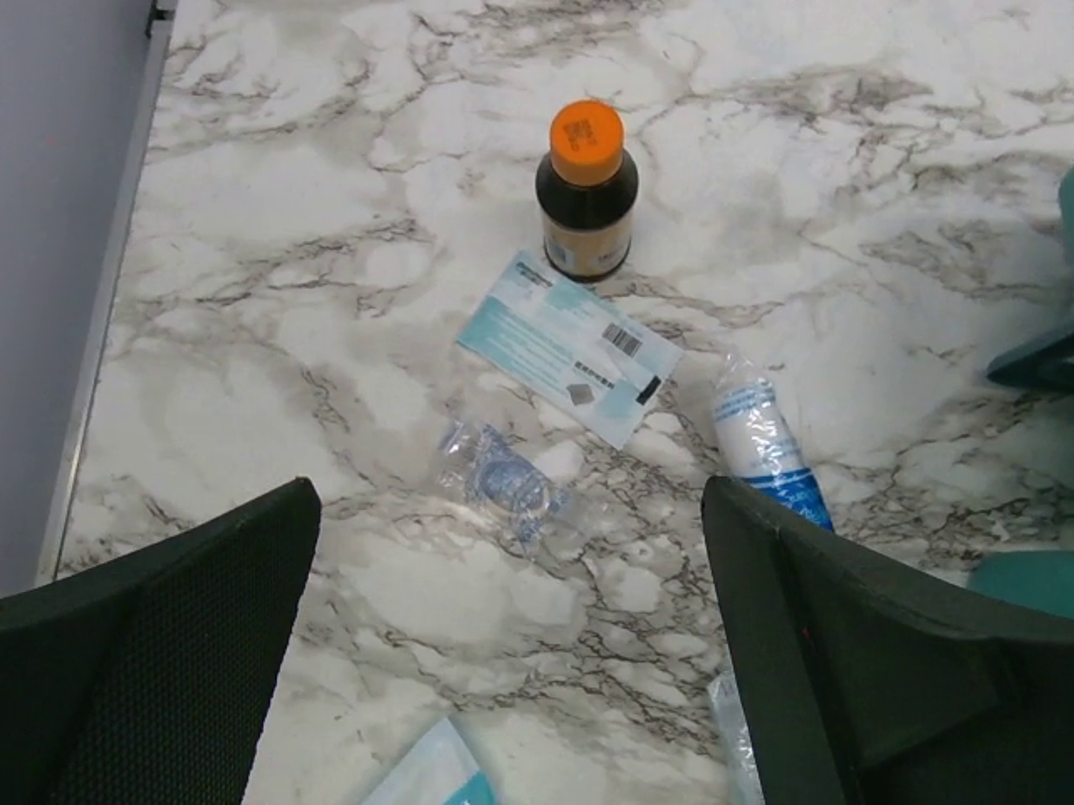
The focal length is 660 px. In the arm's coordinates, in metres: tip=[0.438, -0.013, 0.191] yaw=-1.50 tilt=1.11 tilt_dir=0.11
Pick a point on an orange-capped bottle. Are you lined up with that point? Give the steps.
Orange-capped bottle: pixel (588, 176)
Spot straight below the gripper: (550, 532)
Error right in the picture ≈ 0.020 m
Error up in the picture ≈ 0.132 m
Picture right, in the arm's axes = (cos(yaw), sin(yaw)) = (cos(-1.50), sin(-1.50)) = (0.071, -0.997)
Picture up, in the arm's axes = (-sin(yaw), cos(yaw)) = (0.997, 0.071)
Move = error right × picture right + error up × picture up = 0.020 × (0.071, -0.997) + 0.132 × (0.997, 0.071) = (0.133, -0.011) m
New position = tip + move = (0.438, -0.013) + (0.133, -0.011) = (0.571, -0.024) m
Length of the move = √(0.133² + (-0.011)²) = 0.133 m
Lined up (within 0.02 m)? 0.133 ≥ 0.02, so no
